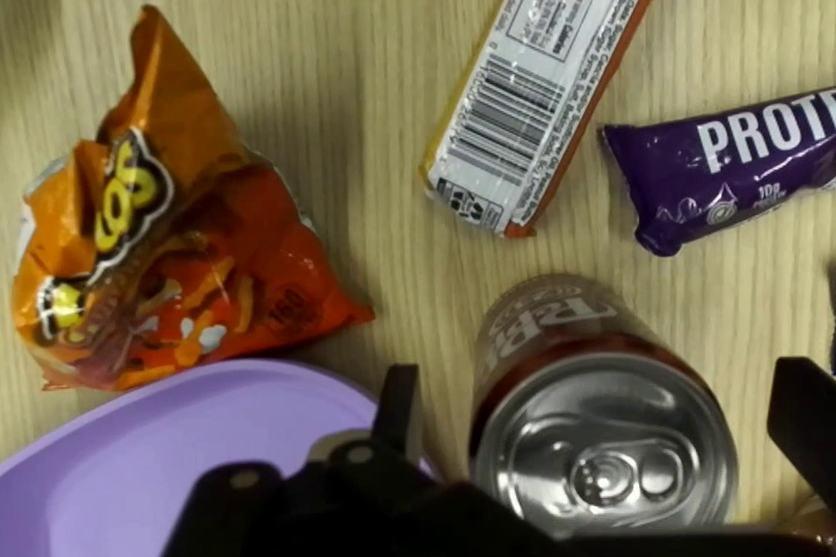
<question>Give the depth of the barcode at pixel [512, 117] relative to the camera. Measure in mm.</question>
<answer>~194 millimetres</answer>
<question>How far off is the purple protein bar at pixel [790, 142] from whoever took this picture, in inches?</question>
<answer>~7.7 inches</answer>
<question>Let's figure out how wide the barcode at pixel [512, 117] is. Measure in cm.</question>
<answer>~2.5 centimetres</answer>
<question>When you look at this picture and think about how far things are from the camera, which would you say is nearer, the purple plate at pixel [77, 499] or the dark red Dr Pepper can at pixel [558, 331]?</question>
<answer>the dark red Dr Pepper can</answer>
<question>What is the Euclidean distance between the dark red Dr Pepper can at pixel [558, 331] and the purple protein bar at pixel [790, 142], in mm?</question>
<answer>~99 millimetres</answer>
